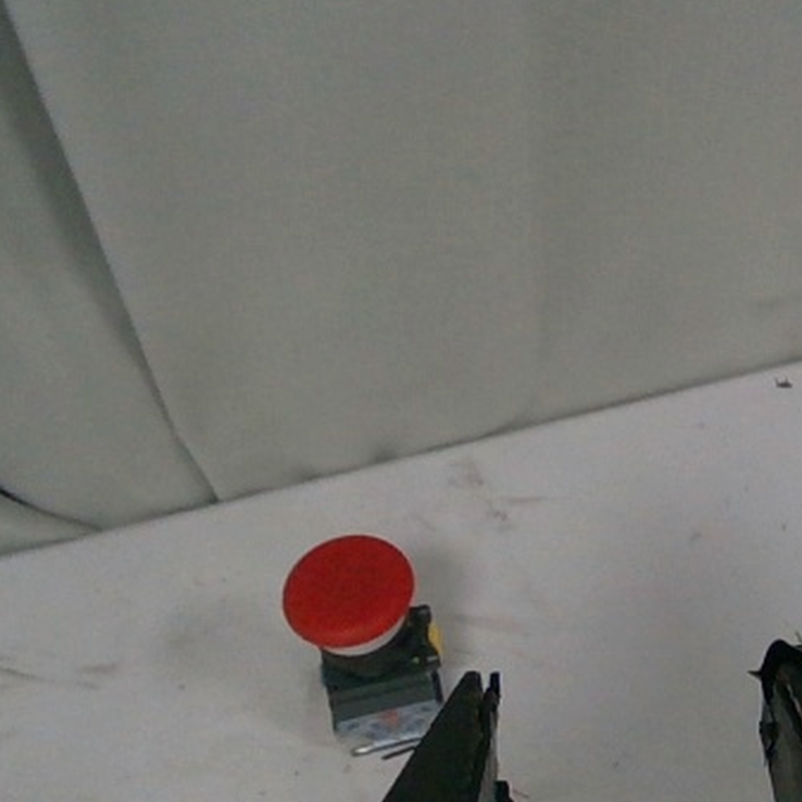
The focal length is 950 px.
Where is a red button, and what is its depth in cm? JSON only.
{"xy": [351, 584], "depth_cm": 27.0}
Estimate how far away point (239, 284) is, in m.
0.29
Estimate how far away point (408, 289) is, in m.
0.31
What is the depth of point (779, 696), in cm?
9.4
